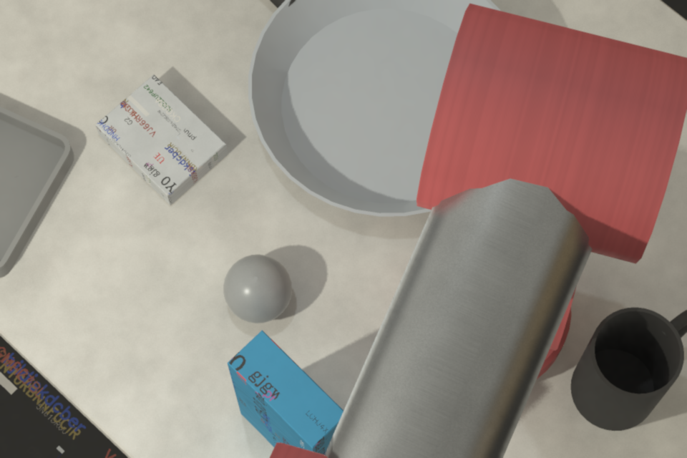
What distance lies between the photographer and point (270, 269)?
1309mm

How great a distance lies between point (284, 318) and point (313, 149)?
15.3 centimetres

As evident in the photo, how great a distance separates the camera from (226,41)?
1.436 metres

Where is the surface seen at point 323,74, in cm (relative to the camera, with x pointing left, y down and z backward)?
(1.7, -13.6, -142.1)

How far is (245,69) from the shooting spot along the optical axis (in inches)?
56.16

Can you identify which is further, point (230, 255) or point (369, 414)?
point (230, 255)

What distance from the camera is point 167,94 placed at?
1391mm

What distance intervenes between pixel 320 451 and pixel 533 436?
0.720ft

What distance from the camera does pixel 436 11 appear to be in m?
1.433

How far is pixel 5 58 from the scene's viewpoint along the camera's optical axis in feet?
4.694

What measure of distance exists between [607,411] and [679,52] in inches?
13.95

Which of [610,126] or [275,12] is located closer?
[610,126]

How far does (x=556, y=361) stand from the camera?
1337mm

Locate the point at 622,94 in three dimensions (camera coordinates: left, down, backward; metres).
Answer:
(-0.122, -0.059, -0.703)

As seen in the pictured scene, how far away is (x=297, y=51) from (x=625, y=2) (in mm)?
298

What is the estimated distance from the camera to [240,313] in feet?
4.307
